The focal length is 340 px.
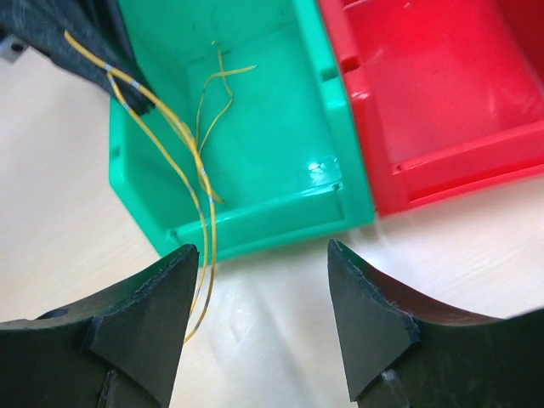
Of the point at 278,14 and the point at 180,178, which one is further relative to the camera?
the point at 278,14

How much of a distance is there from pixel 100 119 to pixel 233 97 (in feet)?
0.435

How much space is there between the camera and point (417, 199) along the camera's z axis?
0.162 meters

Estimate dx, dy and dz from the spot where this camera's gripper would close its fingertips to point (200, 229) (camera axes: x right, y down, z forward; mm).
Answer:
(-34, -7, 30)

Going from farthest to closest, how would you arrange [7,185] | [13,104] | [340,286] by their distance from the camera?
[13,104] > [7,185] > [340,286]

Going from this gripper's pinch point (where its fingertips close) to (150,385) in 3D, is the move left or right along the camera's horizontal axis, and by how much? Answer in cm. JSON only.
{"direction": "left", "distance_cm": 2.9}

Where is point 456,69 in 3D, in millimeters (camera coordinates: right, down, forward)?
(114, -85, 207)

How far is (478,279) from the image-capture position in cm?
17.4

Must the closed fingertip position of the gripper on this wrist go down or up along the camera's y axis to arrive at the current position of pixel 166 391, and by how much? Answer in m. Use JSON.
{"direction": "down", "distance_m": 0.039}

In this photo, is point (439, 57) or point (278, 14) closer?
point (439, 57)

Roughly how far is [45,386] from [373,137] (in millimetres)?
135

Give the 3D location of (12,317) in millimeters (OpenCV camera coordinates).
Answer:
(-208, 88, 264)

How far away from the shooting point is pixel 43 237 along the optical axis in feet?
0.913

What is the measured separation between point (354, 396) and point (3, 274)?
1.013ft

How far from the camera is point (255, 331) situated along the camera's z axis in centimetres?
20.2

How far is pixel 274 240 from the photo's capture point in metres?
0.181

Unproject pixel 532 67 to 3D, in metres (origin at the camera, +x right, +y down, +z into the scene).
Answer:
(0.149, -0.080, 0.192)

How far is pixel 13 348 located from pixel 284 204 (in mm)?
132

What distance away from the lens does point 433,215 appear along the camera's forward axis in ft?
0.623

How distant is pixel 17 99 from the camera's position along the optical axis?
348 mm

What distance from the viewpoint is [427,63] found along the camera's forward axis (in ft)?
0.702

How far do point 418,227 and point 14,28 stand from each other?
0.219 metres

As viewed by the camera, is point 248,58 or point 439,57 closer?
point 439,57

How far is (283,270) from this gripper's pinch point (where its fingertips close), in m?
0.063

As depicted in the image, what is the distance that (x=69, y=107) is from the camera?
1.042ft

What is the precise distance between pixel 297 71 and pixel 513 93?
0.443 feet

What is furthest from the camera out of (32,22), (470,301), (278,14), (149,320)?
(278,14)
